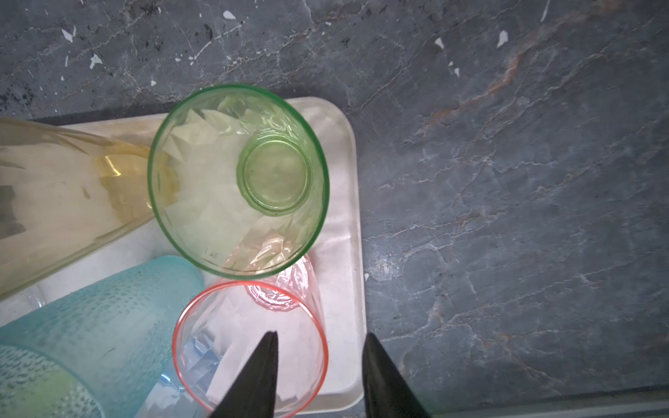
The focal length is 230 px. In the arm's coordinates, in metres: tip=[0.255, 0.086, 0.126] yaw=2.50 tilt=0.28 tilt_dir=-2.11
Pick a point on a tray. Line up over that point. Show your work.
Tray: pixel (335, 253)
Spot straight below the gripper: (321, 244)
Error right in the image ~ 0.013 m
Error up in the image ~ -0.008 m
Image right, in the arm's axes = (cos(yaw), sin(yaw)) = (cos(2.50), sin(2.50)) = (-0.801, 0.598)
Image up, in the arm's axes = (-sin(yaw), cos(yaw)) = (-0.598, -0.801)
Move = error right * image right + error up * image up = 0.013 * (-0.801, 0.598) + (-0.008) * (-0.598, -0.801) = (-0.006, 0.014) m
Target = tip + move = (0.255, 0.086) + (-0.006, 0.014) = (0.249, 0.100) m
Length of the move = sqrt((-0.006)**2 + 0.014**2) = 0.015 m
Already lined up (within 0.02 m)? 0.015 < 0.02, so yes
